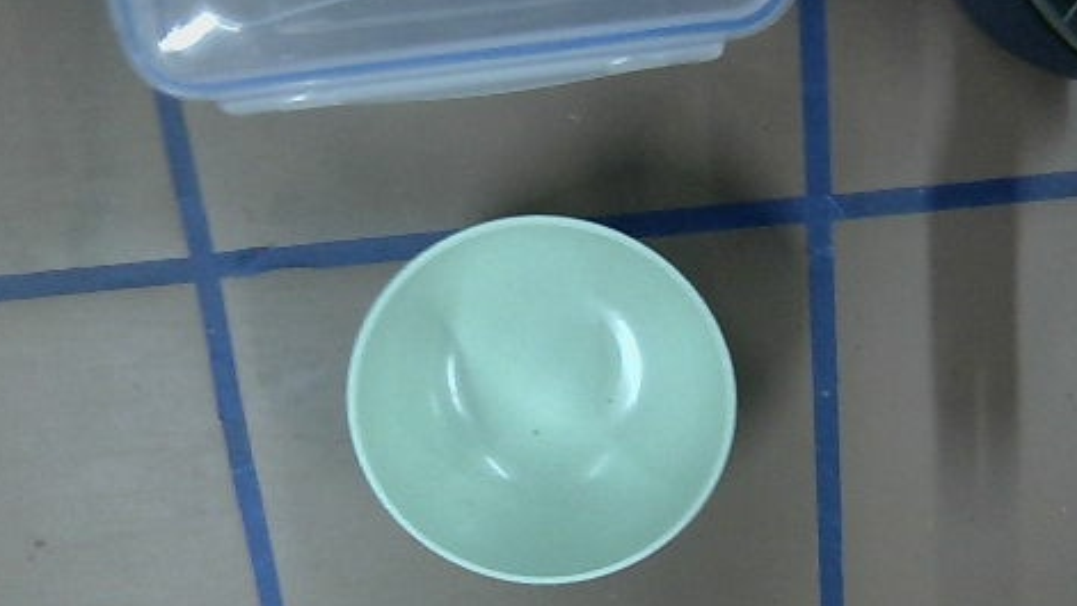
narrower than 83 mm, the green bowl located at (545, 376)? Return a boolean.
False
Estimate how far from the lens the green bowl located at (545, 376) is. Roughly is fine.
16 in
